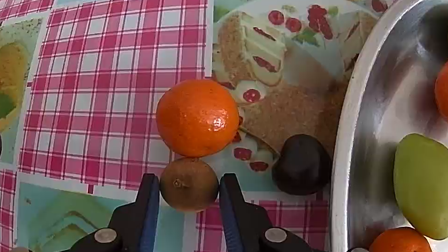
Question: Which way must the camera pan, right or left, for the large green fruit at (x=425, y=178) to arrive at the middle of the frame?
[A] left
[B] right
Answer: [B] right

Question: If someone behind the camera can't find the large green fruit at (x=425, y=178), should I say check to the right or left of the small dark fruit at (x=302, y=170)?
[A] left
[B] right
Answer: [B] right

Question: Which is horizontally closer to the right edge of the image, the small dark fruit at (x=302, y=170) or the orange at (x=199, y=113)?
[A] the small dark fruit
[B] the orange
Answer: [A] the small dark fruit

